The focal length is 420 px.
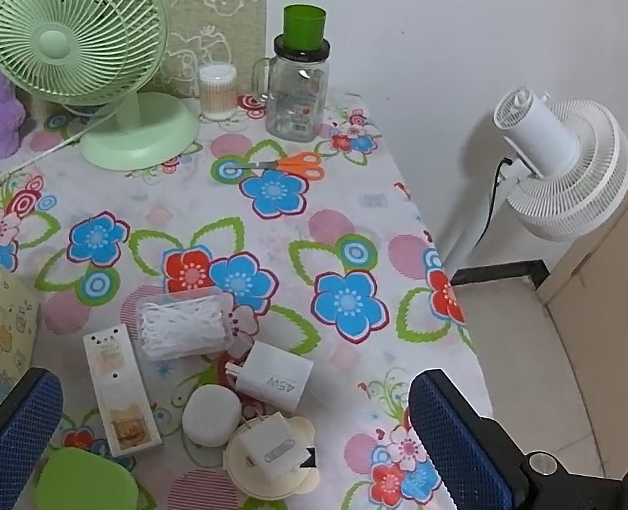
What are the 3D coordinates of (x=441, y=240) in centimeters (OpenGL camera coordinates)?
(35.2, 3.7, -112.1)

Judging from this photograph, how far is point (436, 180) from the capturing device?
928mm

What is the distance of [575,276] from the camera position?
1230 millimetres

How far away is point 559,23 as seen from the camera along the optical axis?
0.64m

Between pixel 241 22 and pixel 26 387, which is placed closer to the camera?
pixel 26 387

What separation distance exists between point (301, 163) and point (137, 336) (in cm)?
31.1

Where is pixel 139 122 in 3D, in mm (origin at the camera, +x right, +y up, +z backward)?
(-241, 189, -536)

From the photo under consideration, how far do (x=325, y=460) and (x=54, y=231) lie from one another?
39.6 centimetres

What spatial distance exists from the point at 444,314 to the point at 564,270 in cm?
110.9

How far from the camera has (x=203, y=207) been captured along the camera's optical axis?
0.49 m

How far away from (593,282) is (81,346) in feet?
4.60

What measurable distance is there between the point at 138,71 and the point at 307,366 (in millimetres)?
344

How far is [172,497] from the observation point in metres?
0.29

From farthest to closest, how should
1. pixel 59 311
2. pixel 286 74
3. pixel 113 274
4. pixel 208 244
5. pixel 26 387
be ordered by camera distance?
pixel 286 74
pixel 208 244
pixel 113 274
pixel 59 311
pixel 26 387

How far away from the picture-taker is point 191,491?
29.8cm

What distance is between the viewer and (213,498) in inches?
11.75

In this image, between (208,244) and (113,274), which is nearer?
(113,274)

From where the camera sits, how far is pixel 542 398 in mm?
1202

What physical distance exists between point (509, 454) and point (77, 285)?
1.424 feet

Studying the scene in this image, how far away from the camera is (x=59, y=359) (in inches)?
13.53

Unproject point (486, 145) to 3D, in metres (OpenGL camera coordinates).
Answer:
(0.397, 0.240, -0.878)

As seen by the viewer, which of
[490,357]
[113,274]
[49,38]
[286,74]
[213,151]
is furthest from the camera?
[490,357]

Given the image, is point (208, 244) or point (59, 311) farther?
point (208, 244)
